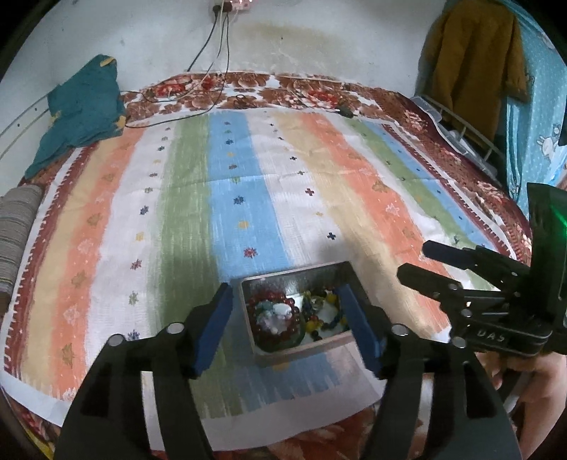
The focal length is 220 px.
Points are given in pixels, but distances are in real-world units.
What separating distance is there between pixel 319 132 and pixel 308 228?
40.9 centimetres

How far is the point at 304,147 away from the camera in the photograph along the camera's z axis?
0.560m

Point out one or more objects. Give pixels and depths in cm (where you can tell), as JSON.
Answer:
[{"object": "teal cloth", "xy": [82, 113]}, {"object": "small open box", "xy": [301, 274], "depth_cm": 26.4}, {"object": "mustard coat", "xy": [475, 60]}, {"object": "flowery blanket", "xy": [301, 92], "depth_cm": 81.6}, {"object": "striped cloth", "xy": [248, 177], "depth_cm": 44.3}]

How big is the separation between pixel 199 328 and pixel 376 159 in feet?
2.171

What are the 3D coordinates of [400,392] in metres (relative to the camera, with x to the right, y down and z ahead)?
(0.032, 0.045, 0.043)

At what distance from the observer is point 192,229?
1.113ft

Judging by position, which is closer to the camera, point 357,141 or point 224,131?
point 224,131

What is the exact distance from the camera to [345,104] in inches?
33.09

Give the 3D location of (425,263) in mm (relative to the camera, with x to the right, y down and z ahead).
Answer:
(276, 58, 369)

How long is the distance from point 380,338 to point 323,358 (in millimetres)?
201

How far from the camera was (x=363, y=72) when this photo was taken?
35.81 inches

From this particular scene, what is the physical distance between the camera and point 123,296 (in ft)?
0.787

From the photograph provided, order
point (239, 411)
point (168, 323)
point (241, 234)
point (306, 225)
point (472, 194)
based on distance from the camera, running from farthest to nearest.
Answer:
1. point (472, 194)
2. point (306, 225)
3. point (241, 234)
4. point (168, 323)
5. point (239, 411)

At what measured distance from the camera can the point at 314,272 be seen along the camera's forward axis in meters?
0.269

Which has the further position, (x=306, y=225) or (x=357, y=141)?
(x=357, y=141)

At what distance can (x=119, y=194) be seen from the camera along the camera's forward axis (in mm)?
359

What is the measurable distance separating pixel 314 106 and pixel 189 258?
2.603 ft

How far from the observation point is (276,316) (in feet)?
0.837
